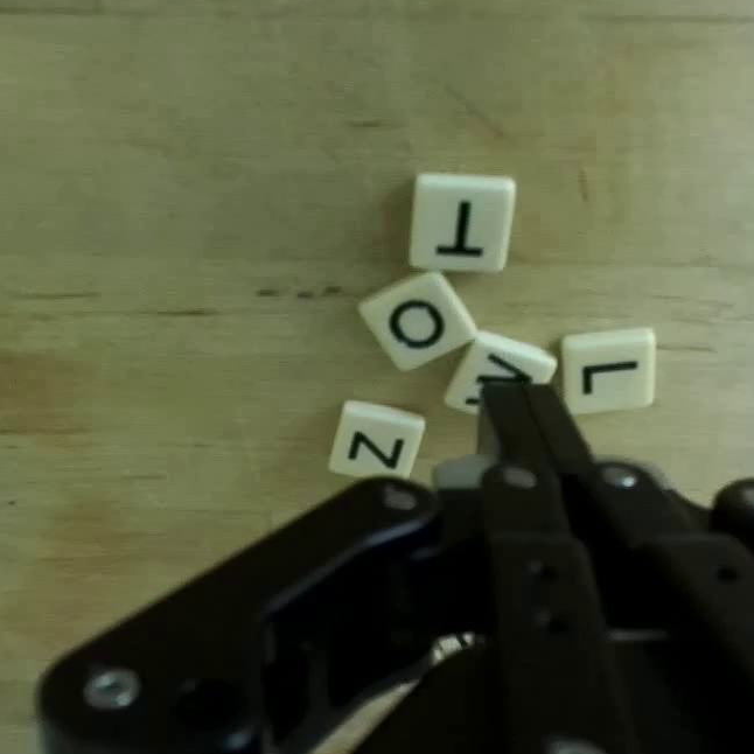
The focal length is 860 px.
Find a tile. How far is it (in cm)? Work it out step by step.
Pixel: (377, 440)
Edge pixels: (335, 433), (416, 453)
Size in the image = √((416 - 335)² + (453 - 433)²) = 83 px
Actual size ≈ 1.9 cm
Distance = focal length · actual size / size in the image = 860 · 1.9 / 83 = 19.7 cm
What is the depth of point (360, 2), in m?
0.14
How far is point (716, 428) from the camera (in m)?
0.19
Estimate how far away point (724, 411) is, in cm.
18.9
